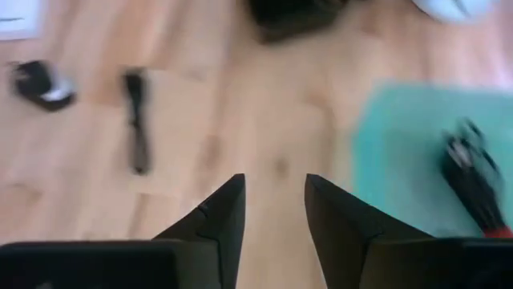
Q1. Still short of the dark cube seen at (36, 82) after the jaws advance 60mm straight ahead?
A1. Yes.

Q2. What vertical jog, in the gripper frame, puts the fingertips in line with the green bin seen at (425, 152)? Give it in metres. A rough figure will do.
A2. 0.04m down.

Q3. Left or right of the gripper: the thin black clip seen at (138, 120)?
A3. Left.

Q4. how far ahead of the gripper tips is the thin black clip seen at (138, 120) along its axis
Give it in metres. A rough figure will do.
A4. 0.15m.

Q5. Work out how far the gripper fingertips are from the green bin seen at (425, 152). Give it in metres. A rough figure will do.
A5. 0.20m.

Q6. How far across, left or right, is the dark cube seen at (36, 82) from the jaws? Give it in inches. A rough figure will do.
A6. 8in to the left.

